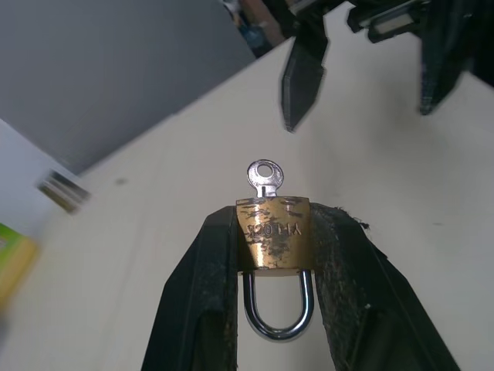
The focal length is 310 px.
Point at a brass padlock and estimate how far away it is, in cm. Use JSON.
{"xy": [275, 246], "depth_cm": 8.7}
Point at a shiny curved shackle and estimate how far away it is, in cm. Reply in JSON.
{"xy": [285, 334], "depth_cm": 8.6}
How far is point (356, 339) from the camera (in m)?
0.06
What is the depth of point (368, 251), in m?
0.07
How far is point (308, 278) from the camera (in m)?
0.09
